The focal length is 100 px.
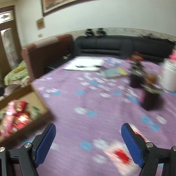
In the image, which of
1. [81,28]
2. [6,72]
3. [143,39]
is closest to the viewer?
[143,39]

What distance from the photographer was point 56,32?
1.885 metres

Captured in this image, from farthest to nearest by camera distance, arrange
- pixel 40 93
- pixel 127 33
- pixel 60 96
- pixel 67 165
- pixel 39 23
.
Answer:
pixel 39 23 → pixel 127 33 → pixel 40 93 → pixel 60 96 → pixel 67 165

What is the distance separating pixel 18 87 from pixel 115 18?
1.762 meters

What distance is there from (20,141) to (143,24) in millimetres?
1766

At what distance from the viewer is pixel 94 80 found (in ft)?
1.356

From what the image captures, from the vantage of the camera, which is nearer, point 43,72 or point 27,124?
point 27,124

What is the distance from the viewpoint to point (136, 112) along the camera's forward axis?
24.2cm

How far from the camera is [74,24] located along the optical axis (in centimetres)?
161.8

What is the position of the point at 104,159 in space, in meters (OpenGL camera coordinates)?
(0.031, -0.138, -0.156)

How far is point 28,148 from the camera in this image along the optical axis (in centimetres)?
5.9

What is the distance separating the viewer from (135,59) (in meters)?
0.369

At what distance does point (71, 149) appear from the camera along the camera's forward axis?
0.181 meters

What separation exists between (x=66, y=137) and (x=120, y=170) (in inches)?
5.50

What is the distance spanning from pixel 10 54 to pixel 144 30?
3.440m

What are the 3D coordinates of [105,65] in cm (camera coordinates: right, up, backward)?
(9.5, 12.5, -53.5)

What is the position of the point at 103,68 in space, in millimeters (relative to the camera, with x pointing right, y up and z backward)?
(76, 99, -497)

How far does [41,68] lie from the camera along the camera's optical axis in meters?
1.339

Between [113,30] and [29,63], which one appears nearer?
[29,63]

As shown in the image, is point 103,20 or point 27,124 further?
point 103,20

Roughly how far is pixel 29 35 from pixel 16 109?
115.92 inches

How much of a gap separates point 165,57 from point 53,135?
1.496 m

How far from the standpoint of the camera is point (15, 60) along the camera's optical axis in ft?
8.341
